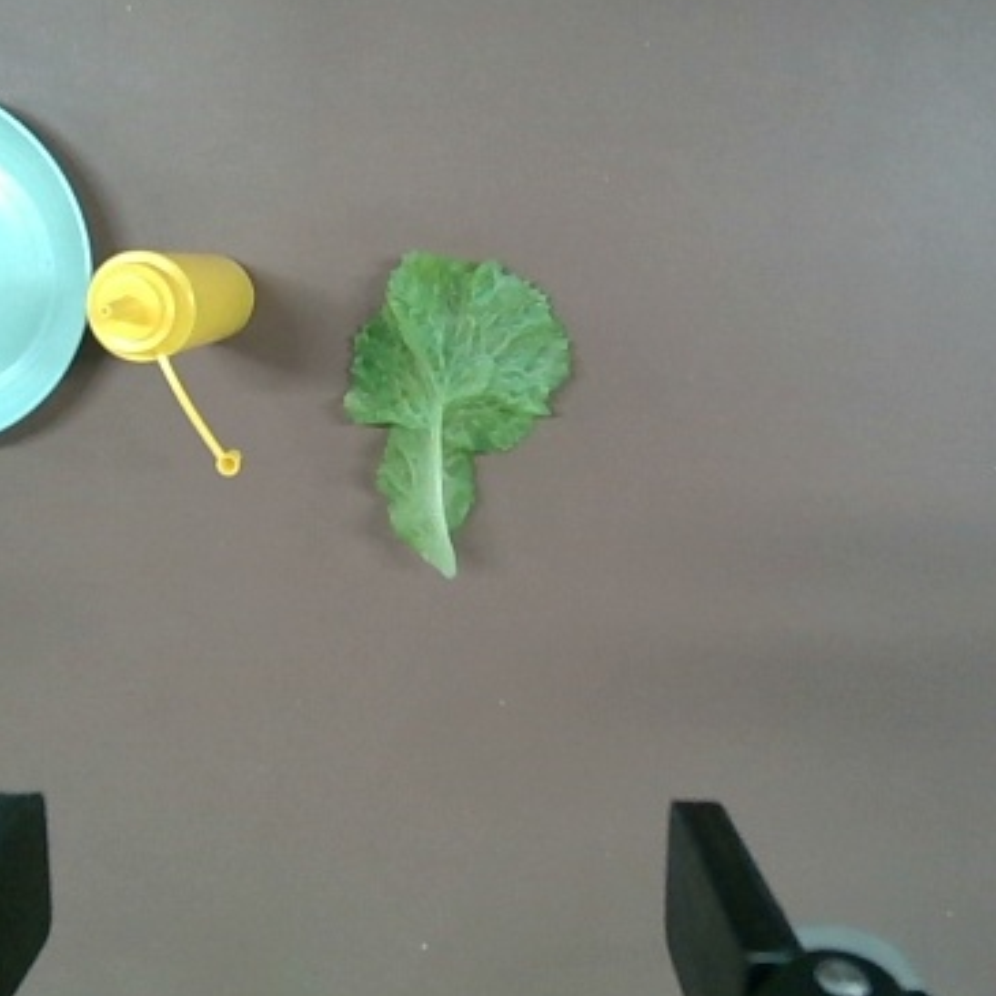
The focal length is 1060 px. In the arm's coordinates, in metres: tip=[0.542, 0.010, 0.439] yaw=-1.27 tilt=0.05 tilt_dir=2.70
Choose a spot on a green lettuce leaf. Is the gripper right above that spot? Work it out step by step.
Green lettuce leaf: pixel (465, 353)
Where the gripper would land: (436, 434)
Gap right in the picture ~ 0.016 m
Gap up in the picture ~ 0.043 m
Picture right, in the arm's axes = (cos(yaw), sin(yaw)) = (cos(-1.27), sin(-1.27)) = (0.296, -0.955)
Picture up, in the arm's axes = (-sin(yaw), cos(yaw)) = (0.955, 0.296)
Move = gap right * picture right + gap up * picture up = 0.016 * (0.296, -0.955) + 0.043 * (0.955, 0.296) = (0.046, -0.003) m
Target = tip + move = (0.542, 0.010) + (0.046, -0.003) = (0.588, 0.007) m
Length of the move = sqrt(0.046**2 + (-0.003)**2) = 0.046 m
Lined up (within 0.02 m)? 0.046 >= 0.02, so no
